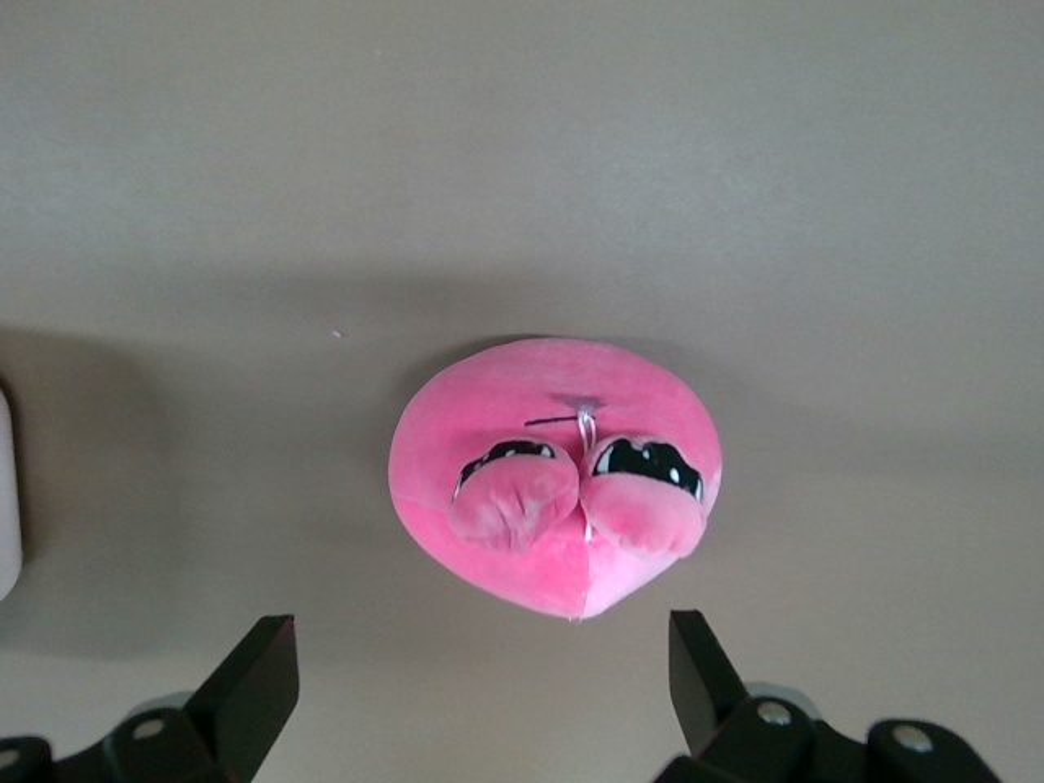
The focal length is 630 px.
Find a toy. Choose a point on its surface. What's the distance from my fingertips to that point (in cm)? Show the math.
Where the fingertips would meet: pixel (484, 623), depth ≈ 16.4 cm
Toy: pixel (557, 464), depth ≈ 24.8 cm
Ahead = object depth - fingertip depth = 24.8 - 16.4 = 8.4 cm
Right of the fingertips ≈ 2.3 cm
Down from the fingertips ≈ -3.2 cm
Distance = sqrt(ahead^2 + right^2 + down^2) = sqrt(8.4^2 + 2.3^2 + (-3.2)^2) = 9.3 cm
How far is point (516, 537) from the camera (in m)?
0.24
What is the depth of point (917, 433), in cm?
41.6
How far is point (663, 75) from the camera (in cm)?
37.0
